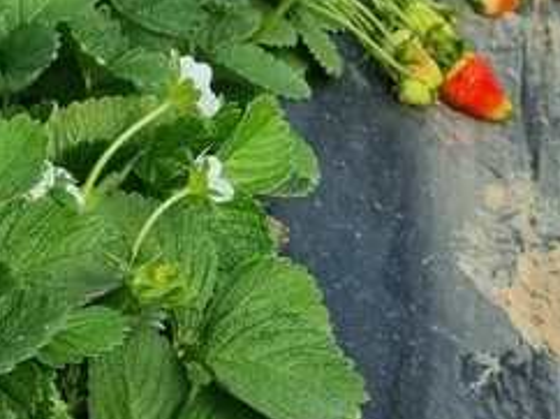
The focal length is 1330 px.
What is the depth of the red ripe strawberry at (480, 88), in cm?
79.0
